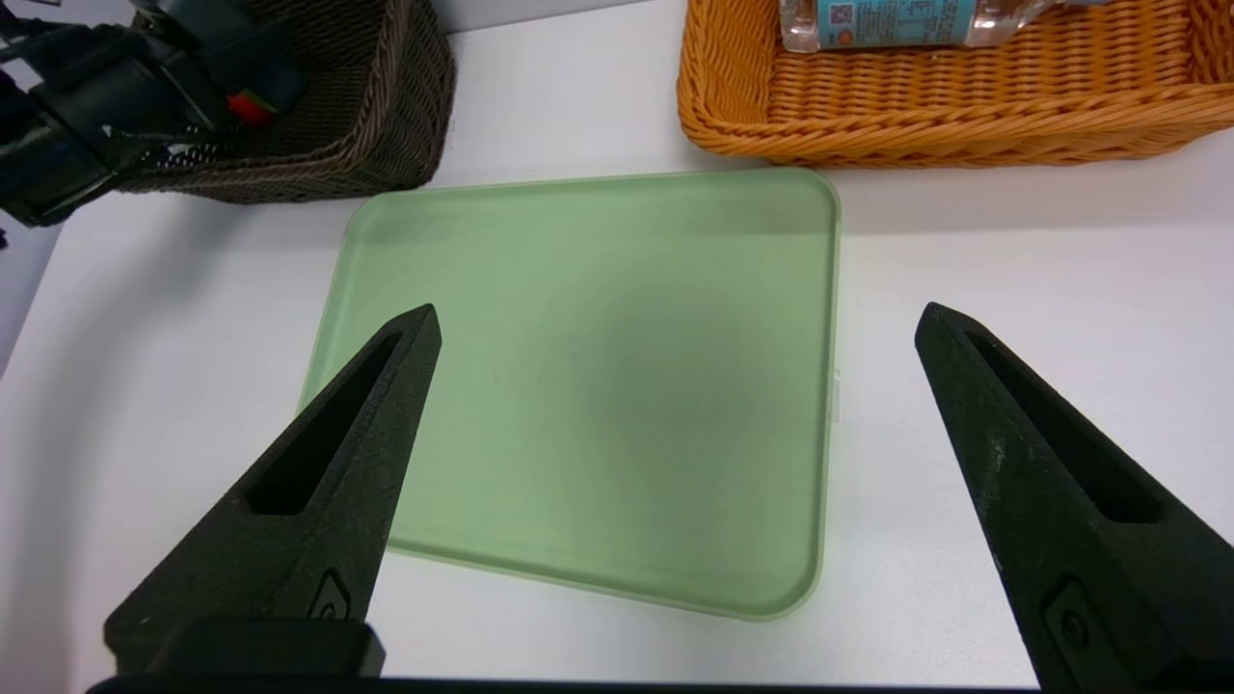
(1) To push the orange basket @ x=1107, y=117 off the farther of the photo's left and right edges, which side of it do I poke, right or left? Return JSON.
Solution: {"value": "right"}
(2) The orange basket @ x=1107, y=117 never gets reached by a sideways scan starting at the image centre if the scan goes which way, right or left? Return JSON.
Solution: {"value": "left"}
